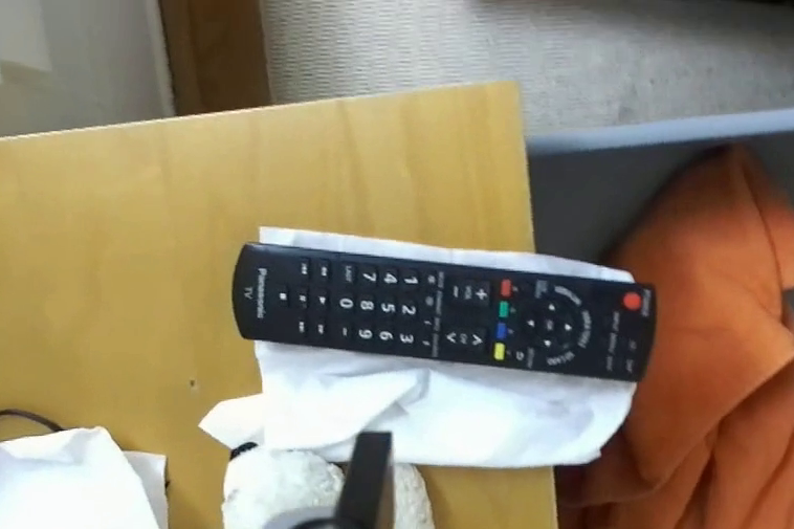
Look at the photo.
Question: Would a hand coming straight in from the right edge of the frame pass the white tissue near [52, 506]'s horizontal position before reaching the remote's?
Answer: No.

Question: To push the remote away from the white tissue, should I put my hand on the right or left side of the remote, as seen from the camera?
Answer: Left.

